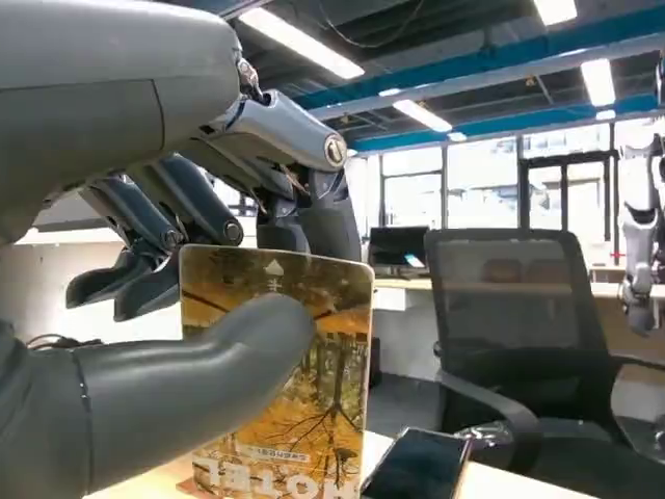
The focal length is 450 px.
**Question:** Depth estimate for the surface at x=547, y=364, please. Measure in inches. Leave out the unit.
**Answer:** 39.8

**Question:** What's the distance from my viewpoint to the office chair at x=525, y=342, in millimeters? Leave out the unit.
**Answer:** 1016

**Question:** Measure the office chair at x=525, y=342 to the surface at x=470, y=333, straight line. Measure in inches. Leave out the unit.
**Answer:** 5.1

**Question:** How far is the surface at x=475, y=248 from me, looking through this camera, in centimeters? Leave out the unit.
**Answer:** 107.1

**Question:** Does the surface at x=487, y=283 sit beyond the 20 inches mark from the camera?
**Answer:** yes

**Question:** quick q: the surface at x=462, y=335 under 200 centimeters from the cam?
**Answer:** yes

